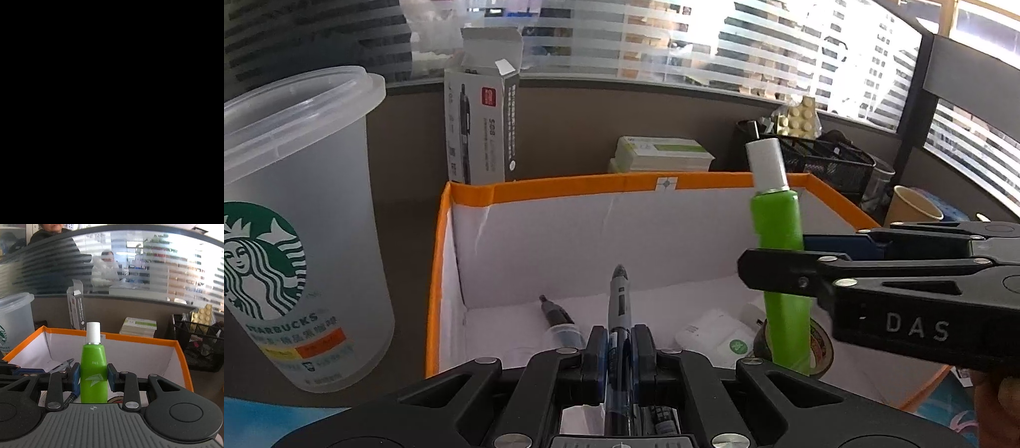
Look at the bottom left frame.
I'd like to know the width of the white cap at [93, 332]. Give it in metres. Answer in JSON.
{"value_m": 0.014}
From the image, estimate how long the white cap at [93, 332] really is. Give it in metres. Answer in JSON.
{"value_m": 0.022}
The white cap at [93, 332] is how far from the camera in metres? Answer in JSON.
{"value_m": 0.136}
